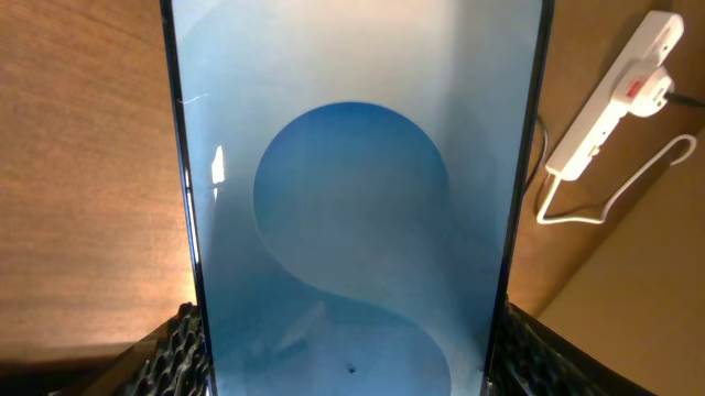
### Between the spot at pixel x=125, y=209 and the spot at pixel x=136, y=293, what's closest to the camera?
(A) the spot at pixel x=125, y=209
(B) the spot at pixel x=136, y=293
(A) the spot at pixel x=125, y=209

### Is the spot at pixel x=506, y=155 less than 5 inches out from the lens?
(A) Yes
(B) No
(A) Yes

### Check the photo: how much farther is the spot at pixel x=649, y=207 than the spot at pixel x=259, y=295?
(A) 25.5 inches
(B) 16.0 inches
(A) 25.5 inches

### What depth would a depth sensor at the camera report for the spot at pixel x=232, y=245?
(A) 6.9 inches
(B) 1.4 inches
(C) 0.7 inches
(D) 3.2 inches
(D) 3.2 inches

